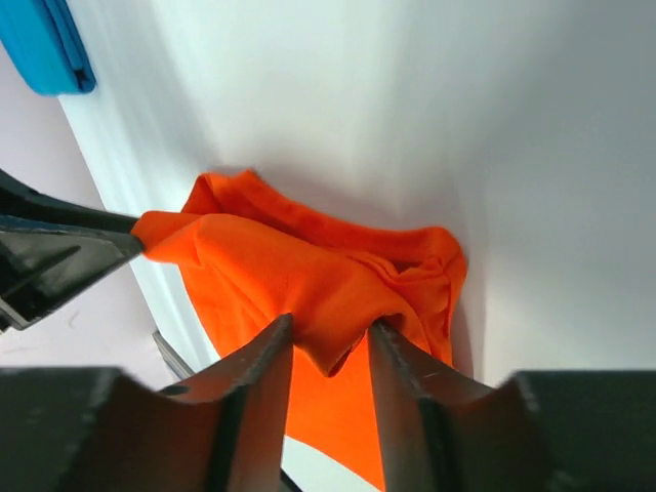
the point at (x=300, y=232) z distance from camera ... 0.21 m
orange t-shirt (x, y) ... (x=287, y=277)
